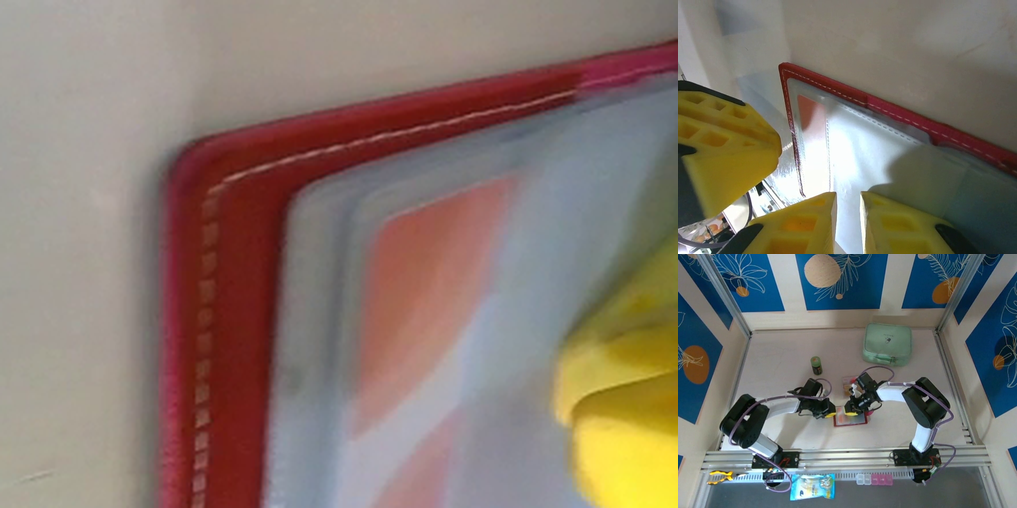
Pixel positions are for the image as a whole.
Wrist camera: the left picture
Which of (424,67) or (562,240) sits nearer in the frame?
(424,67)

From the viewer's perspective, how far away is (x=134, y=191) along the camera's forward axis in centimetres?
7.8

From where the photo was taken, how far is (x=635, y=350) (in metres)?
0.13

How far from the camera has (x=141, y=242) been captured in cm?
8.1

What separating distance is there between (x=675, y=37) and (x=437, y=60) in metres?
0.05

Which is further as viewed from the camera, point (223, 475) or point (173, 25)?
point (223, 475)

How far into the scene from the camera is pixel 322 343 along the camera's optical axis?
0.10 meters

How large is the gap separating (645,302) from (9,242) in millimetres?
97

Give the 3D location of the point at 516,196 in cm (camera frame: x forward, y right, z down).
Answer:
(11.3, 2.2, -0.7)

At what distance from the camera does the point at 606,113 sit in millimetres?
119

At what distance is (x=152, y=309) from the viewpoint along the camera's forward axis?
0.09m

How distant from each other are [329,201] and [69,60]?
0.03 m

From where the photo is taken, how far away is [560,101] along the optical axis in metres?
0.11

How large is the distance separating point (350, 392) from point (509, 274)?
2.9cm

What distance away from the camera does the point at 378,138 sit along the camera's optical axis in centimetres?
9.3

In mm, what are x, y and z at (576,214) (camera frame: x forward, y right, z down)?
(126, 33, -5)

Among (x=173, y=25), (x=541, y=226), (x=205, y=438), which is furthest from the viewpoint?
(x=541, y=226)
